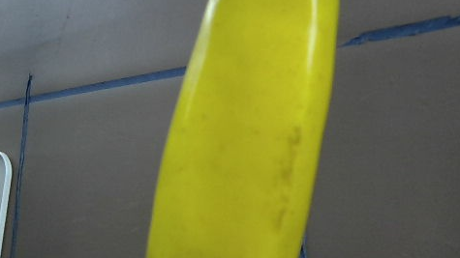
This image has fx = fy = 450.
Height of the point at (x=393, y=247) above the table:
0.000 m
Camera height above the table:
0.381 m
